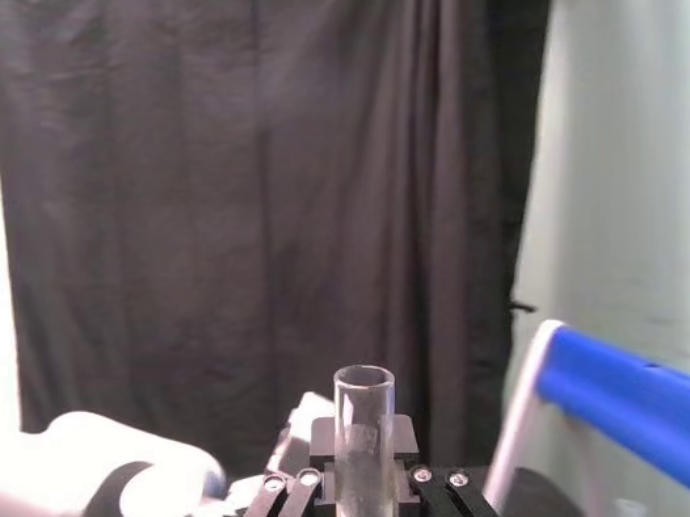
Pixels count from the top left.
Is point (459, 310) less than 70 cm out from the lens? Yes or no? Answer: No
